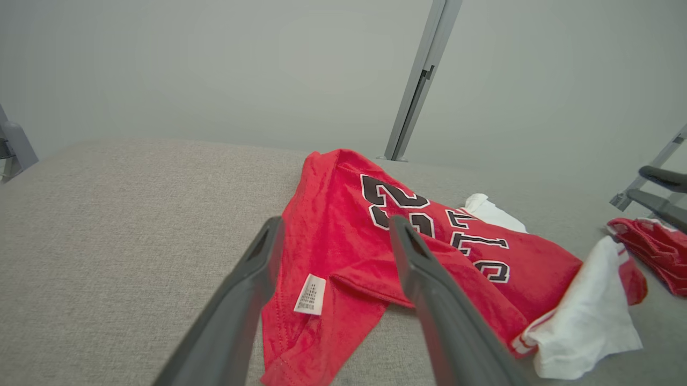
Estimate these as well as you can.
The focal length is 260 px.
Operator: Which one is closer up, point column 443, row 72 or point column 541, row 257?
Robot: point column 541, row 257
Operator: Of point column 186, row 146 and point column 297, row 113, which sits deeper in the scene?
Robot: point column 297, row 113
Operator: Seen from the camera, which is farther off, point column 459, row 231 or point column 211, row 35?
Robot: point column 211, row 35
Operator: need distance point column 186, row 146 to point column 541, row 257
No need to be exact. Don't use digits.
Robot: four hundred eighty-eight millimetres
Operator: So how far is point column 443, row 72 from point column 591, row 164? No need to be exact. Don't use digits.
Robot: six hundred ninety millimetres
